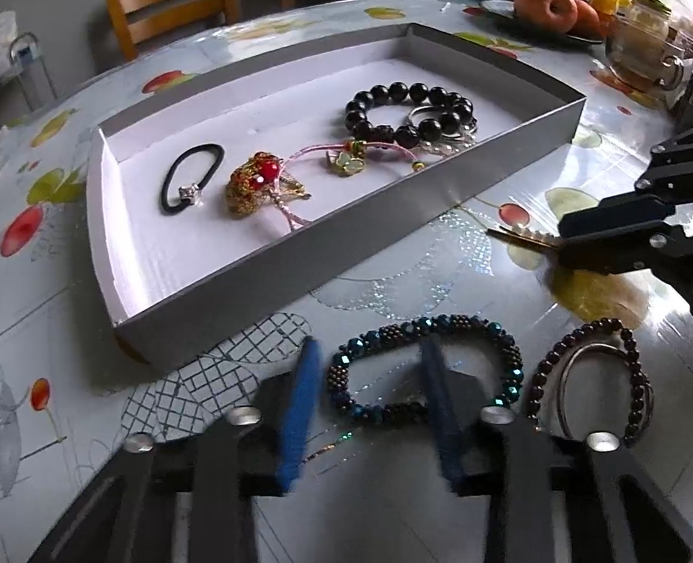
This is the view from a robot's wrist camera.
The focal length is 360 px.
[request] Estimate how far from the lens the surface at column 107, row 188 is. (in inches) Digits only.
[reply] 6.9
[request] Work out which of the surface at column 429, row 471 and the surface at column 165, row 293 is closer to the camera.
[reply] surface at column 429, row 471
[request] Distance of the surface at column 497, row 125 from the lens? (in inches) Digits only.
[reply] 8.6
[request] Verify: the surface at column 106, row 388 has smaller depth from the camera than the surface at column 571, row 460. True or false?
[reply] false
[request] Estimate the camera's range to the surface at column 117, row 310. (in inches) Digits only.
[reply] 4.1
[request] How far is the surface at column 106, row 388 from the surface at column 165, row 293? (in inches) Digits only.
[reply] 2.1
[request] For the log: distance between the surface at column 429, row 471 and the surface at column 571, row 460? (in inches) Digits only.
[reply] 2.1
